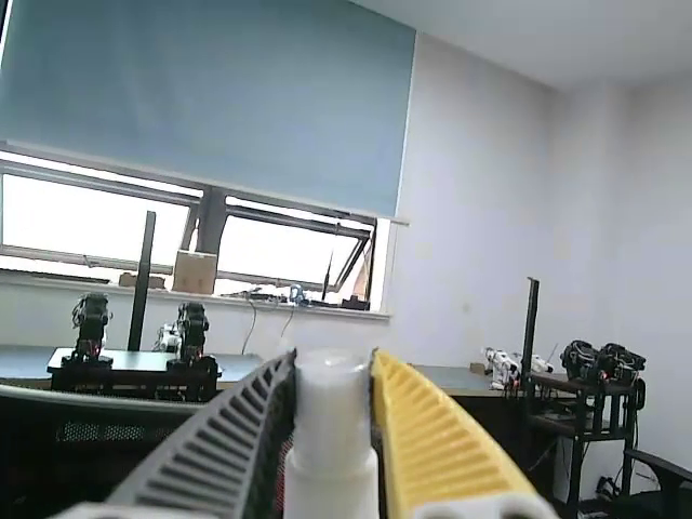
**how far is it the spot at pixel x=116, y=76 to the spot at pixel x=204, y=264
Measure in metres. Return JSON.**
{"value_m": 0.88}

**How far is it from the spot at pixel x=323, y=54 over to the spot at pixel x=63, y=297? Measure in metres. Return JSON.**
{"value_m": 1.66}

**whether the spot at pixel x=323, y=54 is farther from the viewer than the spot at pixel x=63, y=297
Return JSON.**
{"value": true}

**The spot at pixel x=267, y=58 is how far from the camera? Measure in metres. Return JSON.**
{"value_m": 2.35}

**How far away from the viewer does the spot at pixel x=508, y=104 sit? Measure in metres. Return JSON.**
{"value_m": 3.06}

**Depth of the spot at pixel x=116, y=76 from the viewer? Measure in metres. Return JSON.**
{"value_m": 2.08}

